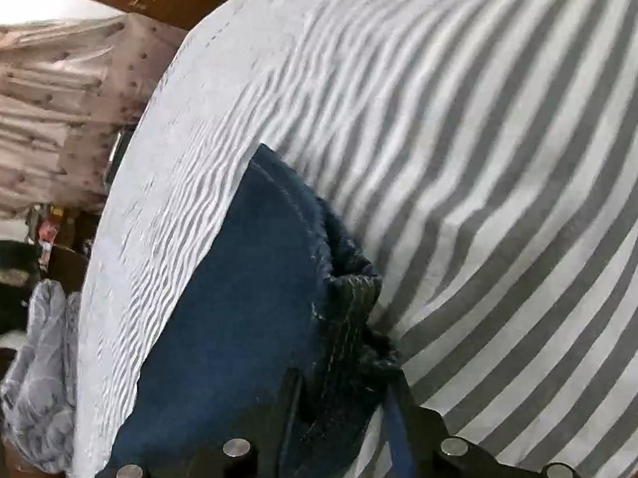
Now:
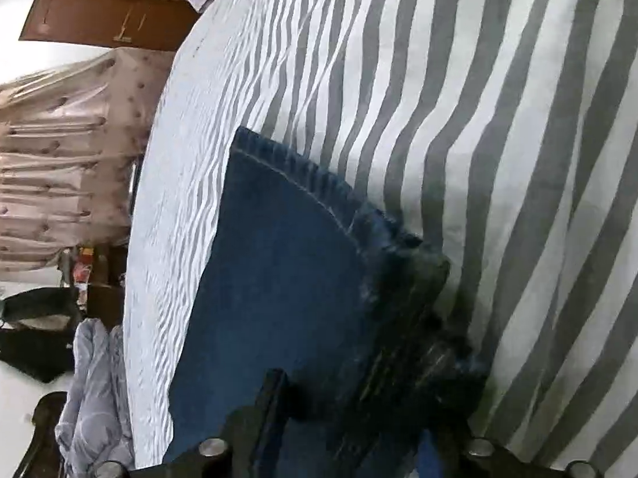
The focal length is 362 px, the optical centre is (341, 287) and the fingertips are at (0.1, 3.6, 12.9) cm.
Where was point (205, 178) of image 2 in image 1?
[208, 174]
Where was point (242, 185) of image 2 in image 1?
[247, 194]
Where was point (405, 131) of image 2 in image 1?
[410, 193]
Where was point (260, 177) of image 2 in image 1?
[265, 191]
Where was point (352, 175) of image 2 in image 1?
[357, 214]
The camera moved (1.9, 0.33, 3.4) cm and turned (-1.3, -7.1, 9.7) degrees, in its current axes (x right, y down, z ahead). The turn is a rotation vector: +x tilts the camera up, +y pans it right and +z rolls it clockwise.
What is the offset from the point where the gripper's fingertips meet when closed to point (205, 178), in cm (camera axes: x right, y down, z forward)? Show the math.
In image 1: (208, 174)
Lens distortion: significant, but it mostly cancels in the depth
Corrected for the turn = (208, 174) rotated by (1.3, 7.1, -9.7) degrees = (239, 189)
Shift in x = 239 − 205 = 34 px
Pixels from centre = 239 − 341 = -102 px
Depth = (focal length × move right − pixels from centre × move ahead) / shift = (362 × 1.9 − (-102) × 3.4) / 34 = (687.8 − (-346.8)) / 34 = 1034.6 / 34 = 30.4 cm
Right of the camera ≈ -12.4 cm
Down from the camera ≈ -10.0 cm
Offset = (right, down, depth) − fingertips = (-12.4, -10.0, 30.4) − (0.1, 3.6, 12.9) = (-12.5, -13.6, 17.5) cm
Is that point where the fingertips would close? no
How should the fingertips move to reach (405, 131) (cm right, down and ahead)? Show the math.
In image 1: (410, 193)
Lens distortion: too large to triangulate
Depth by eye ≈ 11.9 cm
Right of the camera ≈ 2.3 cm
Down from the camera ≈ -5.6 cm
Offset = (right, down, depth) − fingertips = (2.3, -5.6, 11.9) − (0.1, 3.6, 12.9) = (2.2, -9.2, -1.0) cm
Is that point where the fingertips would close? no
